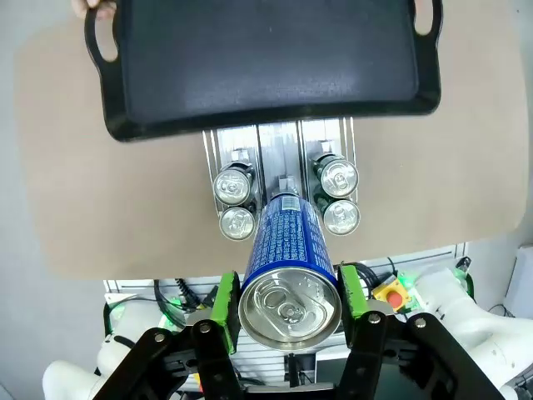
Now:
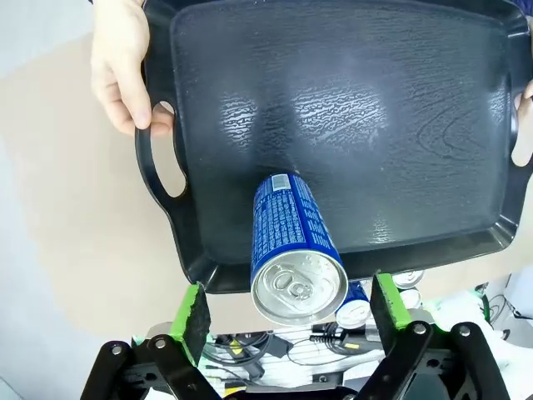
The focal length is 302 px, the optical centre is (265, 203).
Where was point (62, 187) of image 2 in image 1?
[54, 132]
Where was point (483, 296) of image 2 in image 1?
[467, 275]
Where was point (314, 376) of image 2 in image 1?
[286, 356]
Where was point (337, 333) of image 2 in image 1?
hidden
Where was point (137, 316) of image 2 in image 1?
[105, 258]
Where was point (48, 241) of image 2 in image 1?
[37, 183]
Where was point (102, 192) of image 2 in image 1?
[85, 134]
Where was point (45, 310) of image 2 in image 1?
[40, 300]
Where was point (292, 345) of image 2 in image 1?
hidden
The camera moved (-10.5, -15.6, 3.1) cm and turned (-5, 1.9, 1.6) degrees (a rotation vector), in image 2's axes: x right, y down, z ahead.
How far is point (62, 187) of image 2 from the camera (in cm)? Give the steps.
Match in image 1: (54, 132)
Lens distortion: too large to triangulate
Depth by eye ≈ 46.3 cm
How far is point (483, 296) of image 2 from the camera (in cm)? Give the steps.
Match in image 1: (467, 275)
Lens distortion: too large to triangulate
Depth by eye ≈ 72.3 cm
